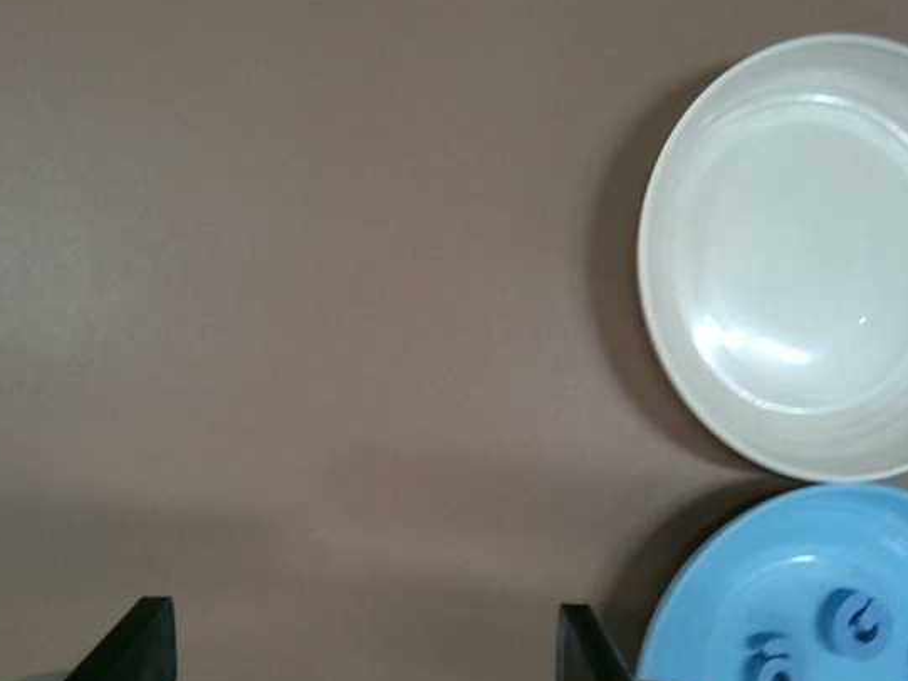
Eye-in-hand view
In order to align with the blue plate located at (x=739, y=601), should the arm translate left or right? Should be right.
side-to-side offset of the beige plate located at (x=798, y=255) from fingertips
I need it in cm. Close to 19.4 centimeters to the right.
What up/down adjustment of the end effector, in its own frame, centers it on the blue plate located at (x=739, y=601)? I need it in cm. It's 4.8 centimeters down in the gripper's frame.
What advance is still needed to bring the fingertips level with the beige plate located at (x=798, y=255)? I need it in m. 0.151 meters forward.
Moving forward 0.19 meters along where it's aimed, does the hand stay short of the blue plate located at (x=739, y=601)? No.
